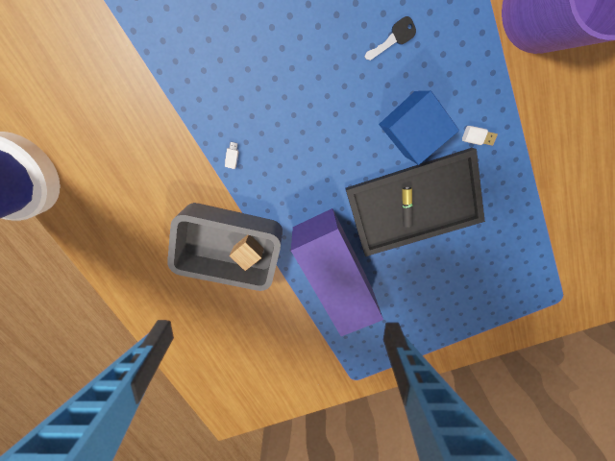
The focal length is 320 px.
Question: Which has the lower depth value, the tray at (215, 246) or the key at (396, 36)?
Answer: The key

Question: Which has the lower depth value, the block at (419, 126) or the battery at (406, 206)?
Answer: The block

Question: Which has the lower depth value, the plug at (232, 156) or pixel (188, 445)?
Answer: The plug at (232, 156)

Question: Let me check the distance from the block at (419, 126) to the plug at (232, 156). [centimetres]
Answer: 18.3 centimetres

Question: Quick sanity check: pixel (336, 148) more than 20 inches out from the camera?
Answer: No

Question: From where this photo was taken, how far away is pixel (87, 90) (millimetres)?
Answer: 308 millimetres

